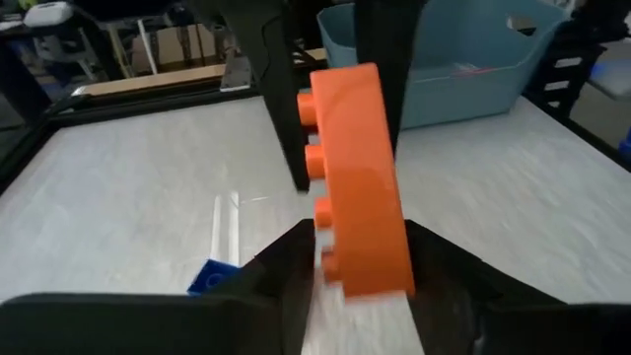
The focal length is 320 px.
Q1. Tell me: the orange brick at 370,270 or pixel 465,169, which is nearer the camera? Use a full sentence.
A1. Out of the orange brick at 370,270 and pixel 465,169, closest to the camera is the orange brick at 370,270.

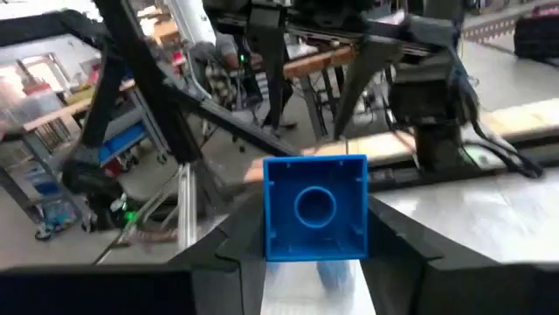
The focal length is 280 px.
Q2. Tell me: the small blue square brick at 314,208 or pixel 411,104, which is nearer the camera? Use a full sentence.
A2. Out of the small blue square brick at 314,208 and pixel 411,104, closest to the camera is the small blue square brick at 314,208.

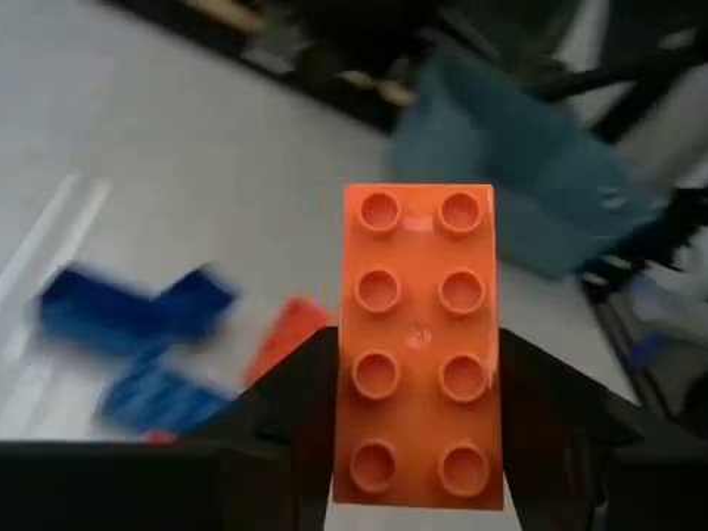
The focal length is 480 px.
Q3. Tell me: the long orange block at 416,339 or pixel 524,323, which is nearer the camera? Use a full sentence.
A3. Out of the long orange block at 416,339 and pixel 524,323, closest to the camera is the long orange block at 416,339.

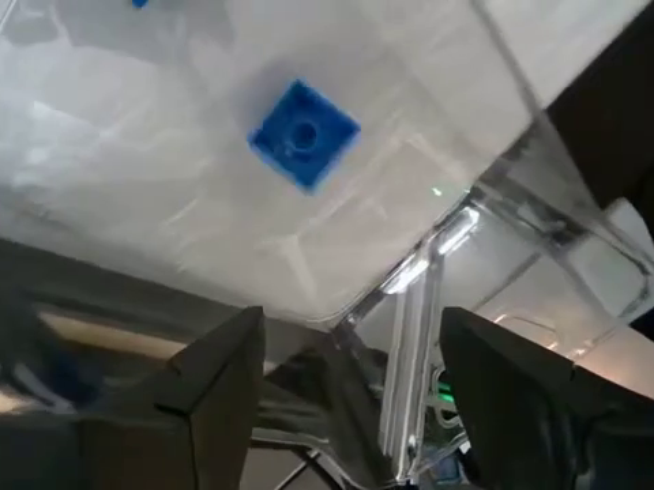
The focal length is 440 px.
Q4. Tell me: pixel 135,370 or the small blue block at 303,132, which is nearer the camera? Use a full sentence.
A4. Out of pixel 135,370 and the small blue block at 303,132, closest to the camera is the small blue block at 303,132.

